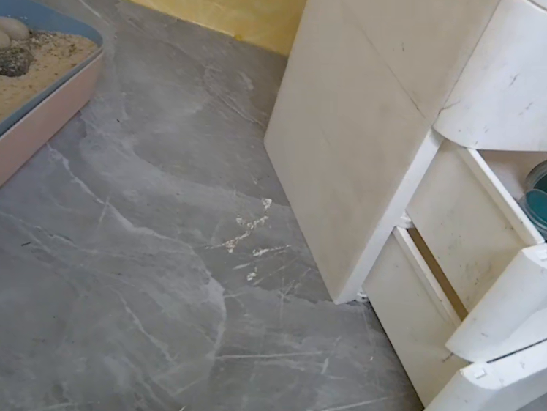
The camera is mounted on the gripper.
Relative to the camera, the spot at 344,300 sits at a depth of 35.3cm.
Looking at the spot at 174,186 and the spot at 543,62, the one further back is the spot at 174,186.
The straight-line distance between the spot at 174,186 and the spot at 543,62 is 27.0cm.
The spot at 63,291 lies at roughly 31.9cm from the camera.
